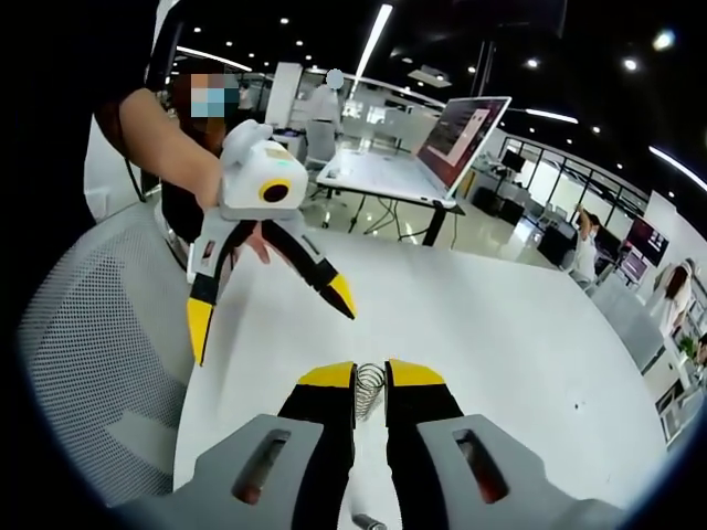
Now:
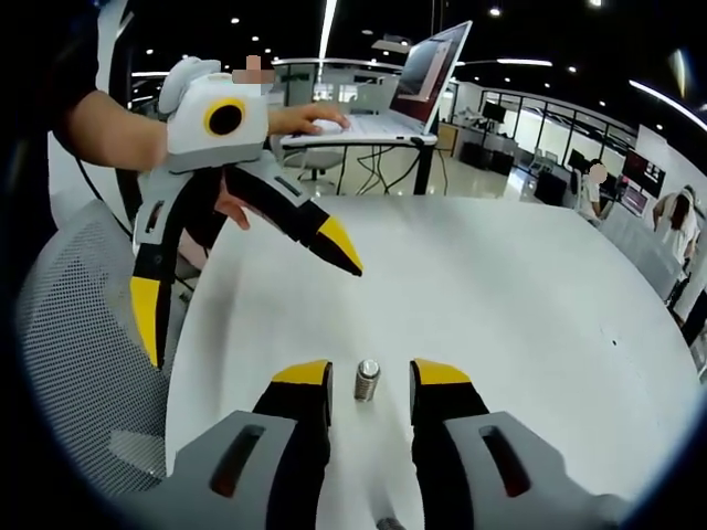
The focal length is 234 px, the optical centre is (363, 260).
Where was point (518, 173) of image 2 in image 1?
[526, 224]
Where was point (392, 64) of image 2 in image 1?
[424, 96]
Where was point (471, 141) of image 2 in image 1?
[485, 187]
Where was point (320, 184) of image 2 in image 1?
[334, 204]
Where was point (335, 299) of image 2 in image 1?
[343, 336]
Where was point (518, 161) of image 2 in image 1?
[528, 212]
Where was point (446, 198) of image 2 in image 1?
[452, 252]
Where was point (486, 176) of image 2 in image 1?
[494, 222]
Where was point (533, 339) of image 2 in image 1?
[500, 394]
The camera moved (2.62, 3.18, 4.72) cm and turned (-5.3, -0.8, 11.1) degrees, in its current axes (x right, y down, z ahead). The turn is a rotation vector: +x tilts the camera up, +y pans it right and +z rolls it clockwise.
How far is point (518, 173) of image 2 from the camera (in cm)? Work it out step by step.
Same point in image 1: (526, 224)
Lens distortion: too large to triangulate
Depth by eye ≈ 419.9 cm
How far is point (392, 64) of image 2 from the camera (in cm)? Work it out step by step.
Same point in image 1: (424, 96)
Lens distortion: too large to triangulate
Depth by eye ≈ 402.4 cm
